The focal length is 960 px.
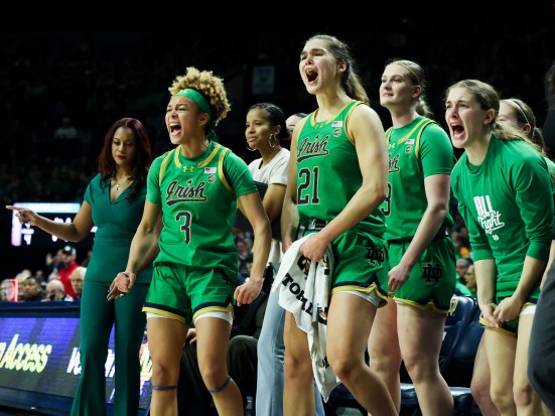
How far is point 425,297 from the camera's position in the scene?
14.1 feet

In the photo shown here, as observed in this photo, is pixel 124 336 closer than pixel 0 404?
Yes

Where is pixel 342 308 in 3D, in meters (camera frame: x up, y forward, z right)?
(-0.39, 3.73, 0.25)

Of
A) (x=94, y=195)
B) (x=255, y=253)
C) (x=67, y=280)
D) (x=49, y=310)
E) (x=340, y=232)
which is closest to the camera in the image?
(x=340, y=232)

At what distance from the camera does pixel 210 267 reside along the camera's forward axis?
440cm

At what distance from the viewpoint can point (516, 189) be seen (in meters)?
3.86

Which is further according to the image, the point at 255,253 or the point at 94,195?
the point at 94,195

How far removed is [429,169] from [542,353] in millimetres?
1741

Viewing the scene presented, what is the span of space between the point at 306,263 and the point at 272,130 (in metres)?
1.43

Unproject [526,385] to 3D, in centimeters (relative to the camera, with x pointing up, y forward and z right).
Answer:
(-67, 360, 94)

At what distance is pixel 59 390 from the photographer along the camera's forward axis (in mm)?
6639

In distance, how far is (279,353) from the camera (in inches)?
184

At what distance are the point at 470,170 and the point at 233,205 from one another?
45.2 inches

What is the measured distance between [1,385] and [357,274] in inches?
174

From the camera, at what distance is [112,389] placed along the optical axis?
6156 millimetres

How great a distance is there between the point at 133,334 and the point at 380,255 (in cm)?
162

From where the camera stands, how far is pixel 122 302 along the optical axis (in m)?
4.95

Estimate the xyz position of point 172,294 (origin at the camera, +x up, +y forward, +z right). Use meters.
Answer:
(-0.39, 4.36, -0.47)

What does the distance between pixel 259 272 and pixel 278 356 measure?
61cm

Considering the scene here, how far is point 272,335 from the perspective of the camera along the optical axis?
4.67 m

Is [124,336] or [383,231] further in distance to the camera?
[124,336]

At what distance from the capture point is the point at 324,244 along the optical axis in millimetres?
3679

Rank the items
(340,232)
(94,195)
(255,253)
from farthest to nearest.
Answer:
(94,195), (255,253), (340,232)
